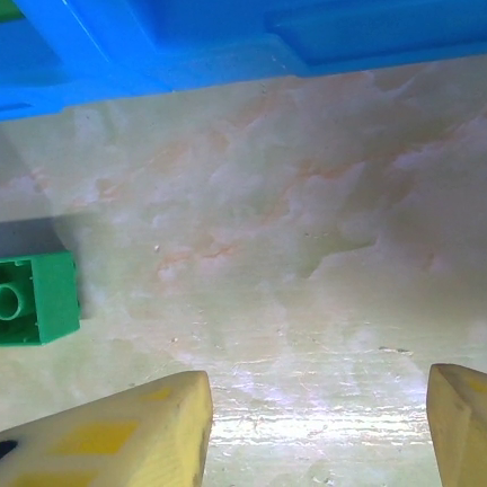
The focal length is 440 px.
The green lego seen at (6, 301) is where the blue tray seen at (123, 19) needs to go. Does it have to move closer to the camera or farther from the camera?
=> farther
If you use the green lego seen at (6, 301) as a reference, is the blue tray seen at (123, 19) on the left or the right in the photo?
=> right
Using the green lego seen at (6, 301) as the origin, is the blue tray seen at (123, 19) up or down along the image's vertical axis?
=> up
